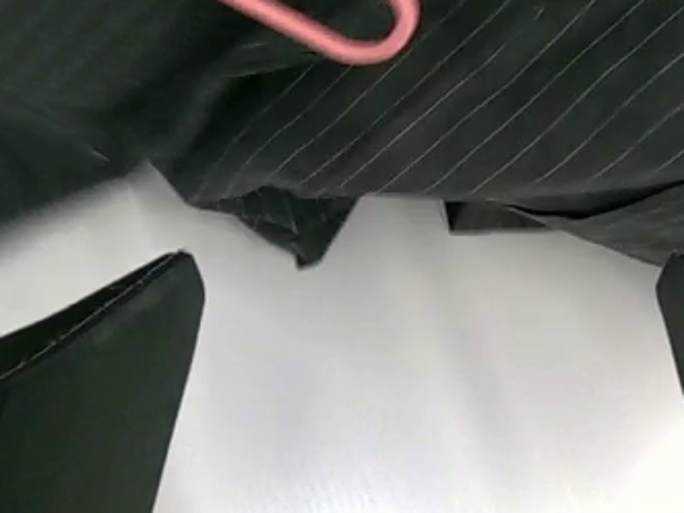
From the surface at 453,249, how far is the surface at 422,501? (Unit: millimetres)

Best guess: 157 millimetres.

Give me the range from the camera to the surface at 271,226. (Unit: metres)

0.492 metres from the camera.

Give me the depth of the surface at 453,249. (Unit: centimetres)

Around 52.7 centimetres.

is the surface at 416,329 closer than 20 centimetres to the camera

No.

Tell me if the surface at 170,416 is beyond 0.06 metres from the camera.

Yes.

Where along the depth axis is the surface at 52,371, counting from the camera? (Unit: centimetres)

Its depth is about 9.8 centimetres.

